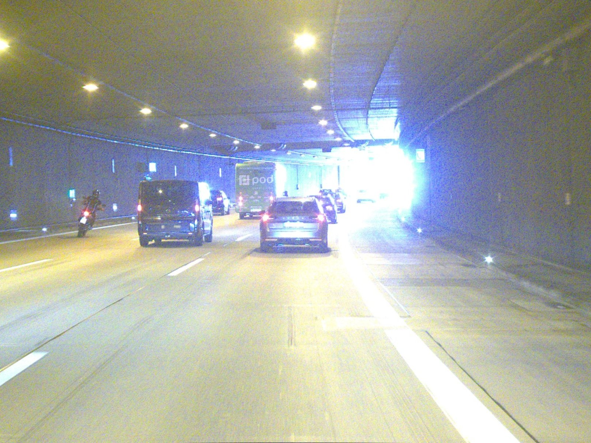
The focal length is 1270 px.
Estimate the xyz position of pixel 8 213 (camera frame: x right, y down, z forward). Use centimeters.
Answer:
(-1025, -28, 4512)

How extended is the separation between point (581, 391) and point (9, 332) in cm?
669

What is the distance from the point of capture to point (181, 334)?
1382cm

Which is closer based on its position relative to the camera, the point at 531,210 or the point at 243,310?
the point at 243,310

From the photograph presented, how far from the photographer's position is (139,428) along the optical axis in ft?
27.1

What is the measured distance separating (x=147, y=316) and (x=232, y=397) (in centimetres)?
642

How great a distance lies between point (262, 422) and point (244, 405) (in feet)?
2.12

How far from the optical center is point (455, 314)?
16320 millimetres

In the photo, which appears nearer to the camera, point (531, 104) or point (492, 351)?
point (492, 351)

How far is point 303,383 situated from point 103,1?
45.0 feet

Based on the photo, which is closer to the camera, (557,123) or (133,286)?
(133,286)

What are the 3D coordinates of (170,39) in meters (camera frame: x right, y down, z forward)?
(-2.83, -4.11, 28.70)

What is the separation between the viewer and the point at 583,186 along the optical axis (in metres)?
22.5

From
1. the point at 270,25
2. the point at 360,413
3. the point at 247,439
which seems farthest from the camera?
the point at 270,25

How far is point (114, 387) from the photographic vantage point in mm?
10025

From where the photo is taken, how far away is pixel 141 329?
47.2 feet

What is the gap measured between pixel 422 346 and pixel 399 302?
5.20 metres

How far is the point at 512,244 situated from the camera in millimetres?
31456

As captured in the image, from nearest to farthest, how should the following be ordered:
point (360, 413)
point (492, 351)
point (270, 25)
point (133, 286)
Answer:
point (360, 413), point (492, 351), point (133, 286), point (270, 25)

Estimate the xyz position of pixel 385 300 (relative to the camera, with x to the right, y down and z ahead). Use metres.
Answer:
(1.32, 1.14, 18.44)

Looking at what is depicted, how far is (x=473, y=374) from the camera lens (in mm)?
10757

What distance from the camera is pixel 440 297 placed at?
1901 cm

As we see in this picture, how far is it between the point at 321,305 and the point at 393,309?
3.45ft
